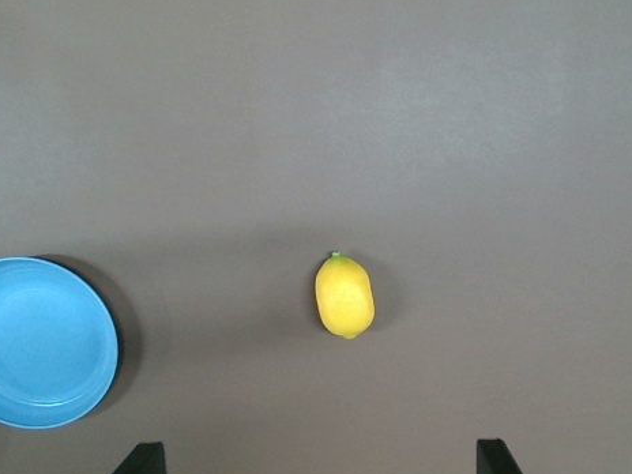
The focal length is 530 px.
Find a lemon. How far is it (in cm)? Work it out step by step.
Pixel: (343, 290)
Opposite edges: (335, 252), (352, 339)
Span in pixels = √((352 − 335)² + (339 − 252)²) = 89 px
Physical span ≈ 9.3 cm
Depth = focal length × physical span / span in pixels = 530 × 9.3 / 89 = 55.4 cm
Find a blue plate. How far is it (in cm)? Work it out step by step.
Pixel: (25, 331)
Opposite edges: (27, 258), (27, 427)
Span in pixels = 427 − 258 = 169 px
Physical span ≈ 19.5 cm
Depth = focal length × physical span / span in pixels = 530 × 19.5 / 169 = 61.2 cm
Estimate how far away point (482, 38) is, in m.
0.552
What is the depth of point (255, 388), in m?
0.612
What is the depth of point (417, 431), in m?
0.621
